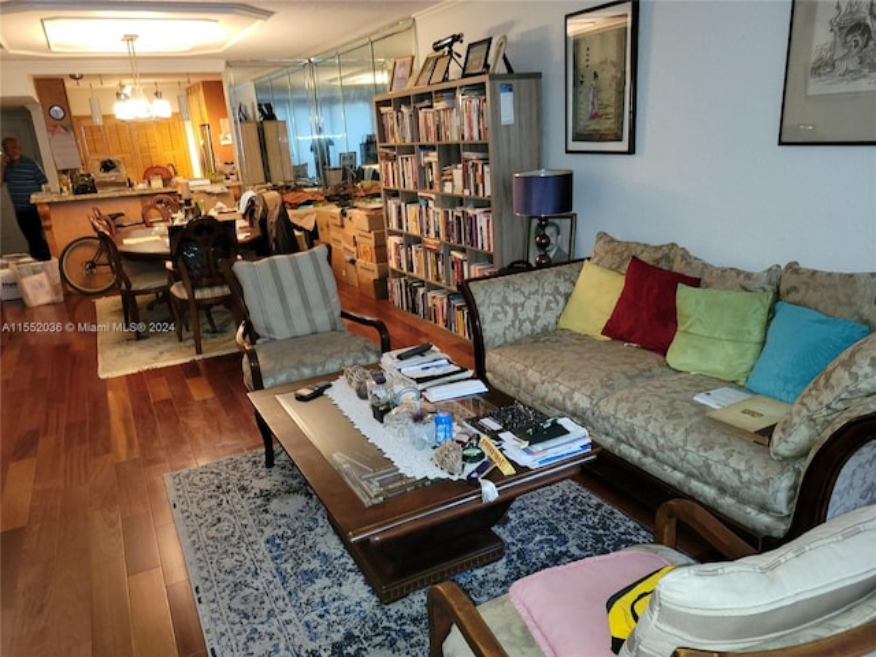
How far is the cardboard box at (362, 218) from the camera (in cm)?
585.5
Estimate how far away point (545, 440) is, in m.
1.96
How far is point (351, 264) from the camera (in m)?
6.52
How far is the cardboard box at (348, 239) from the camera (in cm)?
637.9
